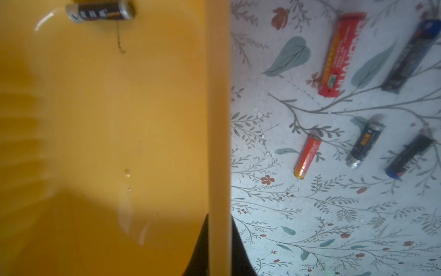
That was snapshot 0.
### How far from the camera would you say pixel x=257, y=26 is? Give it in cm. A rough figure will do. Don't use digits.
Eleven centimetres.

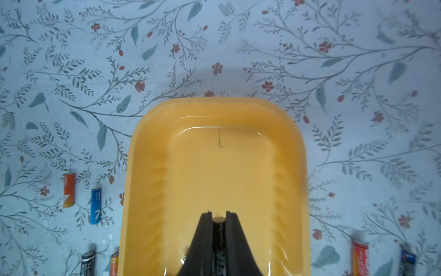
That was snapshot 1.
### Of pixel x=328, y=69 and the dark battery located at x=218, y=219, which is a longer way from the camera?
Pixel x=328, y=69.

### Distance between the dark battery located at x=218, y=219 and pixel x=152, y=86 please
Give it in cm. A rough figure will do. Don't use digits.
Twenty-one centimetres.

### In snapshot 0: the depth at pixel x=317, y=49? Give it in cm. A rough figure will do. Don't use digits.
Eleven centimetres.

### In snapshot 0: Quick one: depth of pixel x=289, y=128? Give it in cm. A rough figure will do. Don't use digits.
Fourteen centimetres.

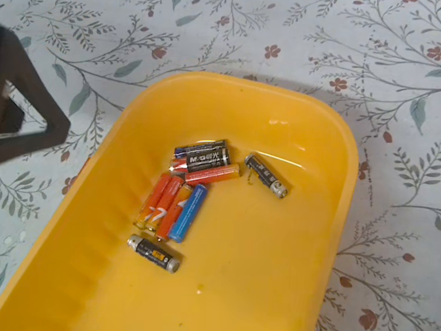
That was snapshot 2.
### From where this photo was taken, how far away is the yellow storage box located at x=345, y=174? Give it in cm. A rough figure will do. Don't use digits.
Twenty-three centimetres.

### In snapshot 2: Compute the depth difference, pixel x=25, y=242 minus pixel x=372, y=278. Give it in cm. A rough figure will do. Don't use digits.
Seven centimetres.

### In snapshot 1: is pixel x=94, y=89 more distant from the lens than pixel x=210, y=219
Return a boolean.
True

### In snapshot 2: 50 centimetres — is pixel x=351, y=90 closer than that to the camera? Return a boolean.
True

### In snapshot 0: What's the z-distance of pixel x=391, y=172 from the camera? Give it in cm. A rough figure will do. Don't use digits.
Fifteen centimetres.

